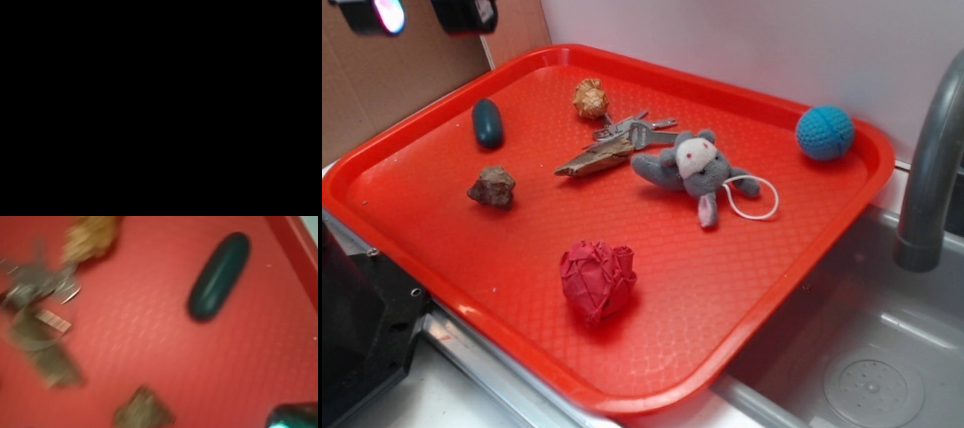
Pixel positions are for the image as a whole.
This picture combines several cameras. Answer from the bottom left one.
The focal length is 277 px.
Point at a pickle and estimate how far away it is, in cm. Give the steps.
Location: (218, 275)
Edges: (194, 319), (243, 233)
Size in the image = √((243 - 194)² + (319 - 233)²) = 99 px
Actual size ≈ 7.9 cm
Distance from the camera = focal length × actual size / size in the image = 277 × 7.9 / 99 = 22.1 cm
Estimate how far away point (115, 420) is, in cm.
21.1
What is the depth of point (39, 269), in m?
0.224
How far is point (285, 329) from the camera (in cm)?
22.8
